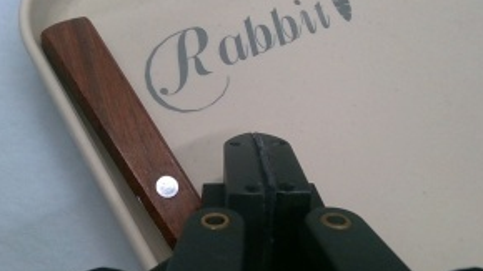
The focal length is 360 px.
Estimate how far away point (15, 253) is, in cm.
9.5
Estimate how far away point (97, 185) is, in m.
0.11
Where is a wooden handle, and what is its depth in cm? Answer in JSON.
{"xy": [90, 73], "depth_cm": 10.4}
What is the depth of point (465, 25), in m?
0.17
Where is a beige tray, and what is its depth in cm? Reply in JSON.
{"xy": [413, 97], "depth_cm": 14.3}
